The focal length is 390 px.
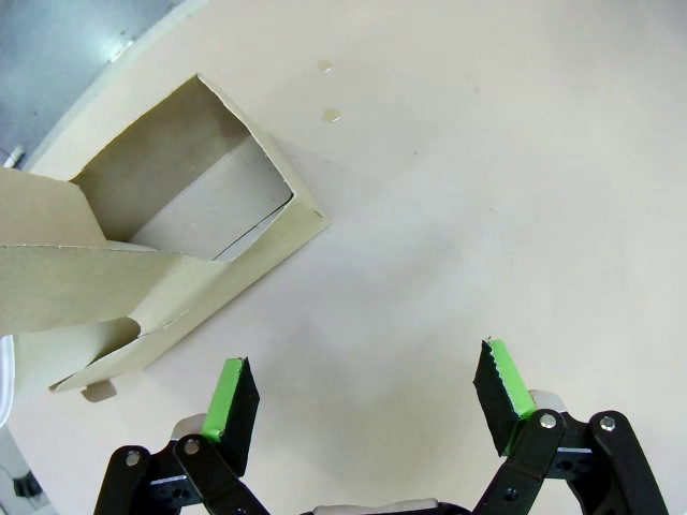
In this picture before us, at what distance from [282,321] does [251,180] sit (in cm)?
9.6

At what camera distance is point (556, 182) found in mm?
226

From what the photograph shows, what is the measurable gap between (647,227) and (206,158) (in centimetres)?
31.2

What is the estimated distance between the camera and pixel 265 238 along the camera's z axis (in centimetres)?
18.2

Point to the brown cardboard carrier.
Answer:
(162, 248)

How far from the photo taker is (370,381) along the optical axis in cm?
23.7

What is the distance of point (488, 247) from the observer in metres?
0.23

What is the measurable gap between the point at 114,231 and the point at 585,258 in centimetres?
32.0

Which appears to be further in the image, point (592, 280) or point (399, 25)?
point (399, 25)

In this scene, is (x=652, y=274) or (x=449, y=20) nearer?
(x=652, y=274)

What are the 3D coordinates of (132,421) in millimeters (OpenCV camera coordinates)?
(-168, 126, 260)

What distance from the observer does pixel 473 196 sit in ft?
0.77

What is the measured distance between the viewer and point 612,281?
0.22 m

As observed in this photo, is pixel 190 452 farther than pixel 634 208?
No

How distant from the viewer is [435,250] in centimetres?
23.6

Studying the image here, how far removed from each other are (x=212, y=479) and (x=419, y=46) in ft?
0.91

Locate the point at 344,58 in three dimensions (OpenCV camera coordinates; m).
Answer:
(0.000, -0.146, 0.252)

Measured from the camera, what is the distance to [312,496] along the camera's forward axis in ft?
0.78
